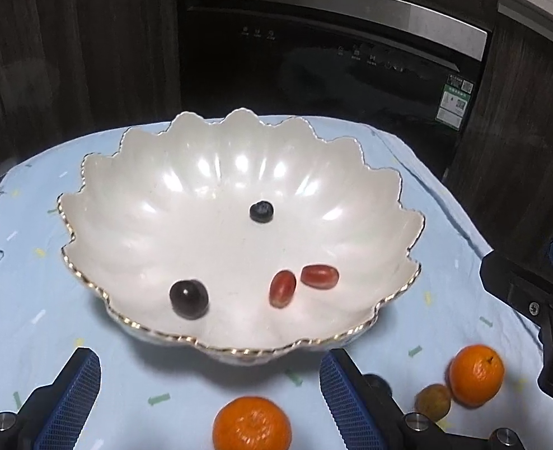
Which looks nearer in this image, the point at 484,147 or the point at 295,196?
the point at 295,196

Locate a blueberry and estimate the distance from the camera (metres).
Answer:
(262,212), 0.314 metres

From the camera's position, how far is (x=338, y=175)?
1.113ft

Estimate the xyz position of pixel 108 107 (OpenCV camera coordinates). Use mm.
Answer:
(-332, -252, 620)

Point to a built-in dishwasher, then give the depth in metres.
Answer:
(326, 66), 0.551 metres

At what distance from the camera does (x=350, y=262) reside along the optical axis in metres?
0.288

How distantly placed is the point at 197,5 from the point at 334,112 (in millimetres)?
346

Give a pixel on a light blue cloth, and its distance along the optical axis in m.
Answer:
(1, 318), 0.199 m

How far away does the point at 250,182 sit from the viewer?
14.03 inches

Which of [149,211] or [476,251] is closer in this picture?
[149,211]

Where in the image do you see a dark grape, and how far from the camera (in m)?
[189,298], 0.220 m

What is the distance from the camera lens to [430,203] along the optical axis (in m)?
0.388

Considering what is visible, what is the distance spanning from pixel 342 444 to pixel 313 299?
4.38 inches

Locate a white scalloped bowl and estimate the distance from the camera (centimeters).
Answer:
[158,195], 31.8 centimeters

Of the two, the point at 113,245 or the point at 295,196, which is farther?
the point at 295,196

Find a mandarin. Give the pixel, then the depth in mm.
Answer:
(252, 434), 154 mm

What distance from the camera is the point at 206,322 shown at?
0.229 m

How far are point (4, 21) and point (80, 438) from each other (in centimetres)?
57.1

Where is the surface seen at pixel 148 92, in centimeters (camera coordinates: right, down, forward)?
(-27.6, -30.9, 70.3)

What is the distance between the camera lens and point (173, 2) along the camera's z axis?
0.597 meters

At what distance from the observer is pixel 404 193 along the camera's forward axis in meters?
0.396

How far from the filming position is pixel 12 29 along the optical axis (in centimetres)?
35.5
